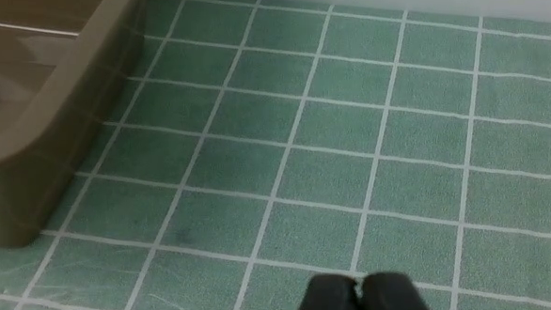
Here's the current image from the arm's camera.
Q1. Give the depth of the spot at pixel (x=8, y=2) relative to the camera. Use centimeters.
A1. Close to 53.6 cm.

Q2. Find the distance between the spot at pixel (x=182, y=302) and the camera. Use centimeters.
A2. 39.3 cm, roughly.

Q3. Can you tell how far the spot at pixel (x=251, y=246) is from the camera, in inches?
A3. It's roughly 16.3 in from the lens.

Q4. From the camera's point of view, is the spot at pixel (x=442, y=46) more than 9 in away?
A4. Yep.

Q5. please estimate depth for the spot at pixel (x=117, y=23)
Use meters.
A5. The depth is 0.398 m.

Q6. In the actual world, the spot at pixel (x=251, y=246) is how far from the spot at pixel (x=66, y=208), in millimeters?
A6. It's about 97 mm.

